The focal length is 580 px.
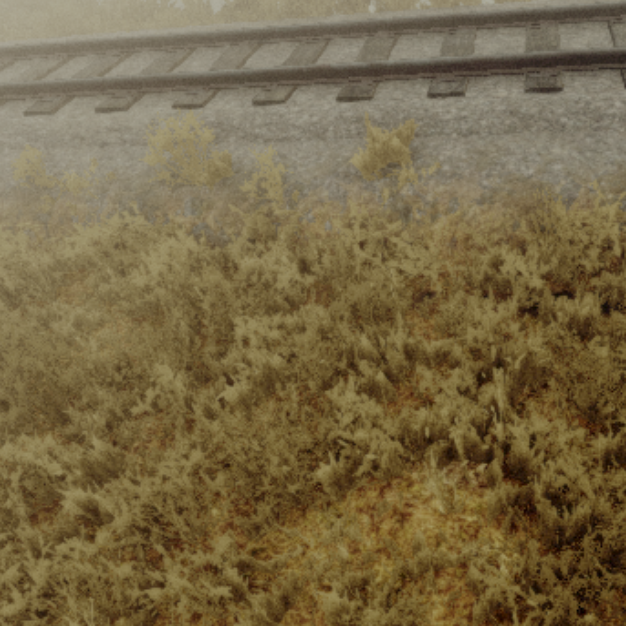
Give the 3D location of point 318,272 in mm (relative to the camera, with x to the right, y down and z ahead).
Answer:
(79, -330, 4973)

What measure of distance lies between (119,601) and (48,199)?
438 cm

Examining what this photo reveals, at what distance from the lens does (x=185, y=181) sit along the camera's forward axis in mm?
5937

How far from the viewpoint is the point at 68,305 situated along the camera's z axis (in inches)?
210

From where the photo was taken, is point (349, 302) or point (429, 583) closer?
point (429, 583)

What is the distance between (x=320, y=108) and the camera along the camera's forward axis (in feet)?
21.1

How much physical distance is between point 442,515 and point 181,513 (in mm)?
1612

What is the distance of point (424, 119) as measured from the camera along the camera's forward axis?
5.91m

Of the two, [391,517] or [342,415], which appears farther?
[342,415]

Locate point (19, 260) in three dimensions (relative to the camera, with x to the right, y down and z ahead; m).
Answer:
(-2.52, -0.45, 5.57)

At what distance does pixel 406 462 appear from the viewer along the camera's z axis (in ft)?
12.0

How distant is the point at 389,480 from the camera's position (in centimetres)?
363

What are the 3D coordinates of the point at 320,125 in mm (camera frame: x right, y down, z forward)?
(122, -1972, 6275)

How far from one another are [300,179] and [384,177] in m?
0.82

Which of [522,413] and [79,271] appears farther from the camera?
[79,271]

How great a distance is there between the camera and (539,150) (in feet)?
17.1

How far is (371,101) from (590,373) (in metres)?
4.12

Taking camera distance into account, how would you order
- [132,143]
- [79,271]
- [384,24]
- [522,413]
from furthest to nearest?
1. [384,24]
2. [132,143]
3. [79,271]
4. [522,413]

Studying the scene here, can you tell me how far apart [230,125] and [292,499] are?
448 centimetres

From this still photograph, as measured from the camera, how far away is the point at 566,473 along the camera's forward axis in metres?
3.00

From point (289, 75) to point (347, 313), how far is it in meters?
3.96

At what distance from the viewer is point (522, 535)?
10.4ft

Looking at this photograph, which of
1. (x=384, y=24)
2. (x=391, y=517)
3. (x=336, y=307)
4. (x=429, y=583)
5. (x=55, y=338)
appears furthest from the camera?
(x=384, y=24)
